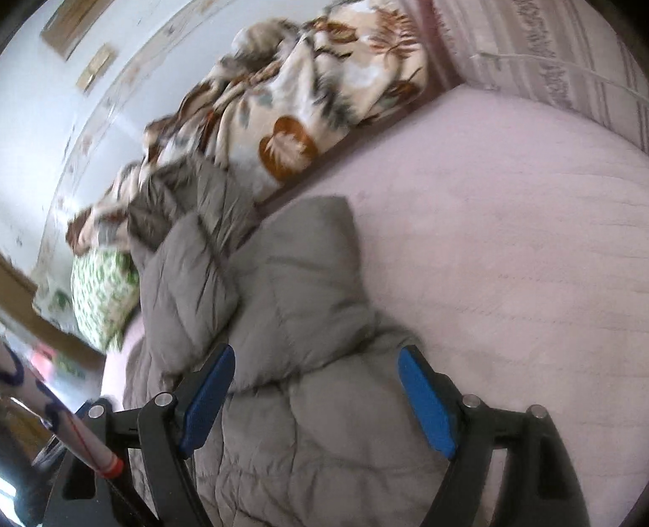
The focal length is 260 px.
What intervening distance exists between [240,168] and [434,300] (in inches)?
16.56

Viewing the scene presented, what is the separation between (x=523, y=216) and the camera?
0.189m

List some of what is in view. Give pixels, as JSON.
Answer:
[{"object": "white wall", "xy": [26, 113]}, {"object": "striped pillow", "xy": [551, 62]}]

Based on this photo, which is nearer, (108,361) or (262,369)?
(262,369)

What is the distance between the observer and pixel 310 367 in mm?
188

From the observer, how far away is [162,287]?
234mm

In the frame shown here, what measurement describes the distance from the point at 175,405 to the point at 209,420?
13 mm

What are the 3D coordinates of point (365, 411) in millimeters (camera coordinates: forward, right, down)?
(144, 27, 93)

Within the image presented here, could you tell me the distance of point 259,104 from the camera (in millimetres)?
420

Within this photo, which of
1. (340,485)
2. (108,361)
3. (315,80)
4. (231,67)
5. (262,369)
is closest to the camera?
(340,485)

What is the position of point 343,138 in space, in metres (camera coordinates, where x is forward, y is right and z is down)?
(0.418, 0.034, -0.221)

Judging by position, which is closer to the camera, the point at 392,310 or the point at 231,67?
the point at 392,310

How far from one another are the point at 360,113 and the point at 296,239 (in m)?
0.284

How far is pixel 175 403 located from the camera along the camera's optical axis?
0.207 ft

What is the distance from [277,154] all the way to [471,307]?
0.400 meters

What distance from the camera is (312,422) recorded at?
0.533 ft

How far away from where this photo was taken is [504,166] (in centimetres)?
23.3

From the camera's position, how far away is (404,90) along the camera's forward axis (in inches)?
14.22
